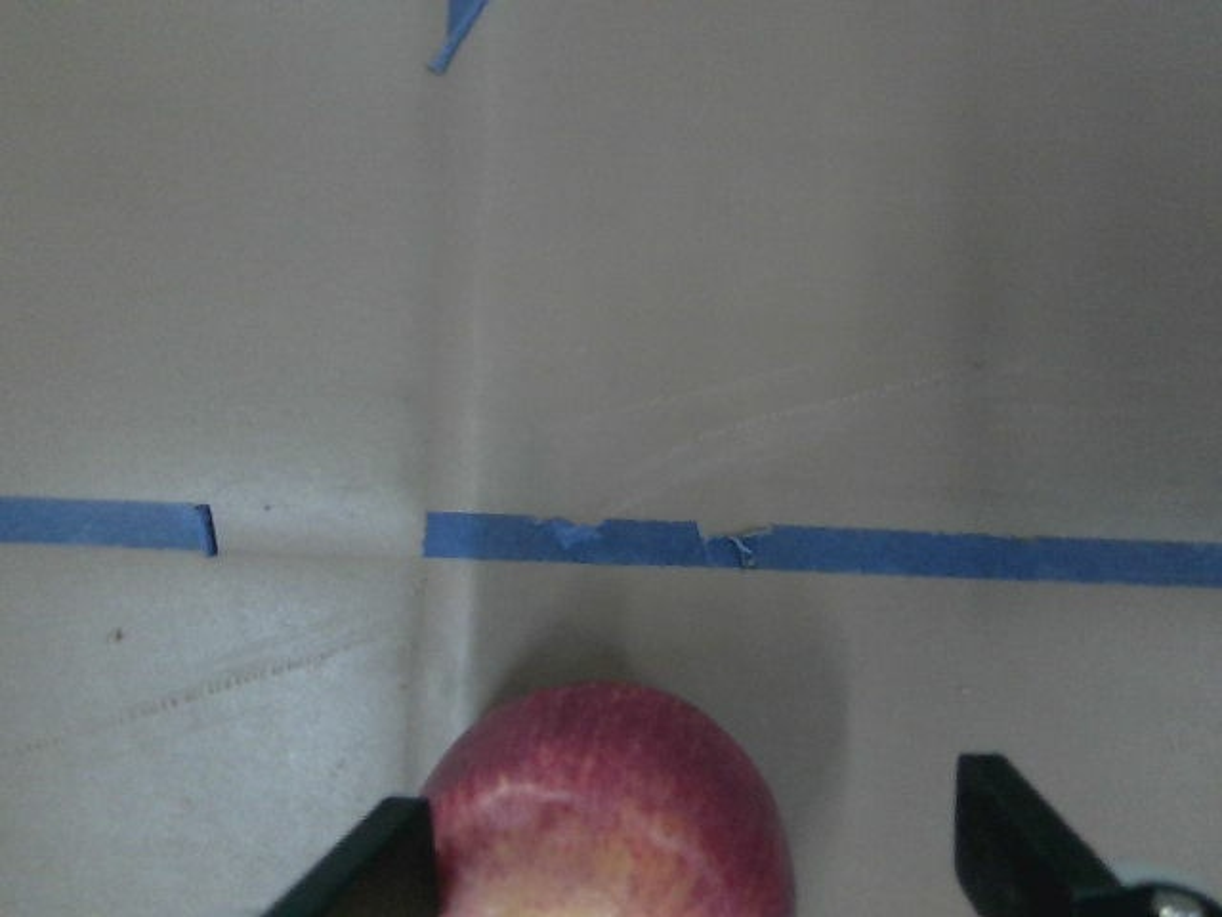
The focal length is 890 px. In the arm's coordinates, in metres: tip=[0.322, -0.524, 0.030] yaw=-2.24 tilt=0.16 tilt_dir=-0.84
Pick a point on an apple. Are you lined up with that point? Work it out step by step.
Apple: at (596, 797)
Spot straight below the gripper: (680, 778)
Error right in the picture ≈ -0.016 m
Error up in the picture ≈ 0.000 m
Picture right, in the arm's axes = (cos(yaw), sin(yaw)) = (cos(-2.24), sin(-2.24)) = (-0.620, -0.784)
Picture up, in the arm's axes = (-sin(yaw), cos(yaw)) = (0.784, -0.620)
Move = error right · picture right + error up · picture up = -0.016 · (-0.620, -0.784) + 0.000 · (0.784, -0.620) = (0.010, 0.013) m
Target = tip + move = (0.322, -0.524) + (0.010, 0.013) = (0.332, -0.511) m
Length of the move = √(0.010² + 0.013²) = 0.016 m
Lined up (within 0.02 m)? 0.016 < 0.02, so yes
